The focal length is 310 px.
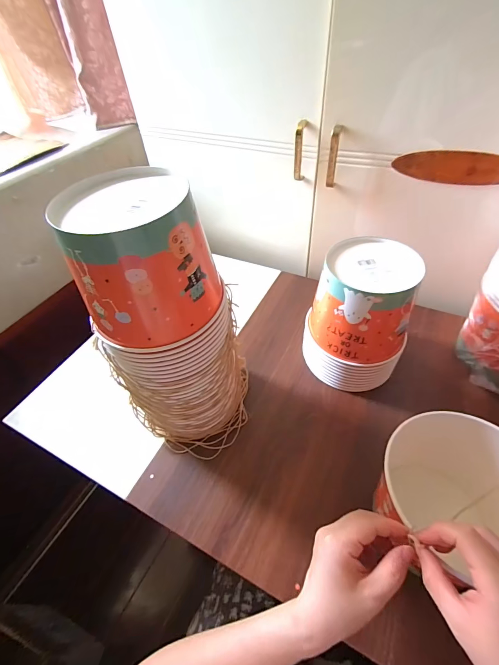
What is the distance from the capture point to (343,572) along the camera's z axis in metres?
0.261

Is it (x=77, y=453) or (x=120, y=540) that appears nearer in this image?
(x=77, y=453)

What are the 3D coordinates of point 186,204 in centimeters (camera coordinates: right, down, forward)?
(-6.1, -12.3, 29.8)

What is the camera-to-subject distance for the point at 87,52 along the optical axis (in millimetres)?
818

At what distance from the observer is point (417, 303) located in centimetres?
67.6

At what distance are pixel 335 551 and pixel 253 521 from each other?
17.8 cm

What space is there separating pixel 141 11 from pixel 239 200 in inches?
17.43

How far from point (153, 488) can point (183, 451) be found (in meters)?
0.066

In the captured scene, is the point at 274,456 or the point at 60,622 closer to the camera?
the point at 274,456

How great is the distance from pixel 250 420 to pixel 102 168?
0.834 m

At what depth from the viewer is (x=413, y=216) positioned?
0.616 meters

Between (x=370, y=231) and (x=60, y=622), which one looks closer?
(x=370, y=231)

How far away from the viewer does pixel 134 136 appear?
92.5 centimetres

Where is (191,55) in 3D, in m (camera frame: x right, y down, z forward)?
(-0.138, -0.661, 0.741)

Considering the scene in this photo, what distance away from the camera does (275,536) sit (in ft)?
1.332

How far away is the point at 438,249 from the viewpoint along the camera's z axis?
0.627m

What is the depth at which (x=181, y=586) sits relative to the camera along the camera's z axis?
1.089 metres

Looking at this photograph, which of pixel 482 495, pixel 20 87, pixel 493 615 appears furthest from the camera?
pixel 20 87

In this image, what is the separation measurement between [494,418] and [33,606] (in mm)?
1294

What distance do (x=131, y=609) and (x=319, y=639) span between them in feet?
3.617

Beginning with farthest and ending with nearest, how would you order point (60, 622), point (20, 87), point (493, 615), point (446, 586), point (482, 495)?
point (20, 87)
point (60, 622)
point (482, 495)
point (446, 586)
point (493, 615)

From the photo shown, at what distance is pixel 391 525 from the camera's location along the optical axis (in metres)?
0.286

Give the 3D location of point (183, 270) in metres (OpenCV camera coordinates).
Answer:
(-0.065, -0.060, 0.303)
